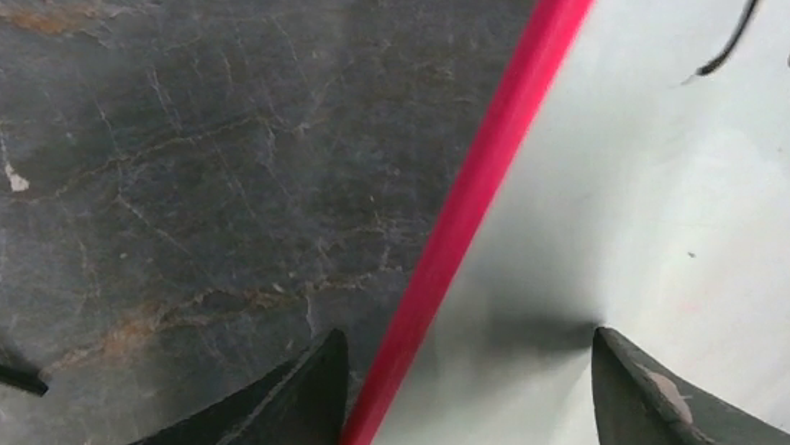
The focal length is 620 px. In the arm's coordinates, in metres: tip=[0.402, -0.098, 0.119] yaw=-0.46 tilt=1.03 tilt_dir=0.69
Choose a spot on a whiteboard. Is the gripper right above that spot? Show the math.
Whiteboard: pixel (720, 236)
Spot straight below the gripper: (467, 344)
Gap right in the image ≈ 0.047 m
Gap up in the image ≈ 0.025 m
Image right, in the arm's axes = (cos(yaw), sin(yaw)) = (cos(-0.46), sin(-0.46)) = (0.896, -0.444)
Image up, in the arm's axes = (-sin(yaw), cos(yaw)) = (0.444, 0.896)
Move = gap right × image right + gap up × image up = 0.047 × (0.896, -0.444) + 0.025 × (0.444, 0.896) = (0.053, 0.002) m
Goal = tip + move = (0.402, -0.098) + (0.053, 0.002) = (0.455, -0.096) m
Length of the move = √(0.053² + 0.002²) = 0.053 m
Lined up (within 0.02 m)? 0.053 ≥ 0.02, so no
